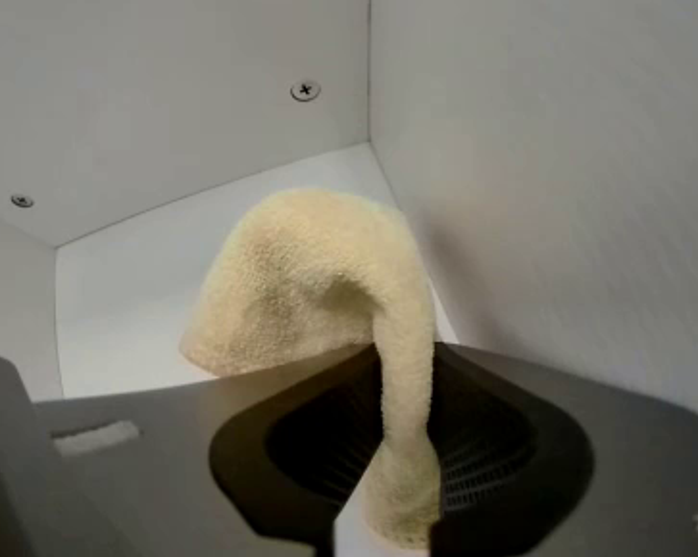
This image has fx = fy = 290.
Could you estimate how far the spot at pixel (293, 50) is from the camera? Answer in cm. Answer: ~10.2 cm
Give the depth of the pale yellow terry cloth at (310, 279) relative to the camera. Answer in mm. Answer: ~90 mm
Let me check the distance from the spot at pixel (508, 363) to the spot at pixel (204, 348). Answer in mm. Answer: ~100 mm
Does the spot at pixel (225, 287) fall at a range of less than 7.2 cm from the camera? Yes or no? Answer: No
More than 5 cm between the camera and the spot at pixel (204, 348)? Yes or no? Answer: Yes
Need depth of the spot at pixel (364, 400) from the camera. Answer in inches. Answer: ~3.7 in
